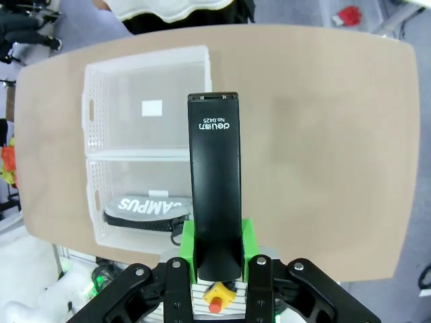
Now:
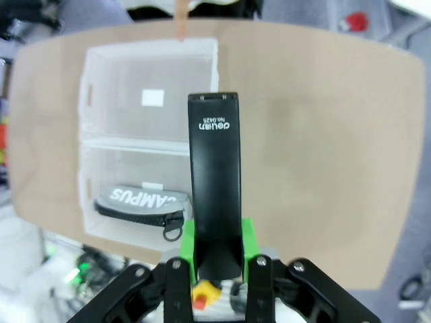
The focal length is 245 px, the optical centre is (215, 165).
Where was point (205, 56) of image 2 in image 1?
[197, 64]
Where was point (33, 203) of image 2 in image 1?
[44, 219]
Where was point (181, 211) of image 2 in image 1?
[187, 215]
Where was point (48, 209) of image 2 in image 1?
[59, 224]
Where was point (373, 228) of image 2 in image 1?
[380, 218]
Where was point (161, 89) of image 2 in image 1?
[160, 99]
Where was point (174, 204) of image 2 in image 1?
[179, 209]
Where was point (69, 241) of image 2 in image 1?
[83, 256]
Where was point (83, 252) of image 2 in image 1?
[96, 266]
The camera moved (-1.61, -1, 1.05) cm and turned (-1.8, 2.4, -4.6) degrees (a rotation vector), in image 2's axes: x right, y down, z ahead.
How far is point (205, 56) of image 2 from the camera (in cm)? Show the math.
Same point in image 1: (197, 64)
Lens distortion: too large to triangulate
Depth by eye: about 47.3 cm
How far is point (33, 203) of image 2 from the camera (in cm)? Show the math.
Same point in image 1: (44, 219)
Lens distortion: too large to triangulate
Depth by eye: about 61.7 cm
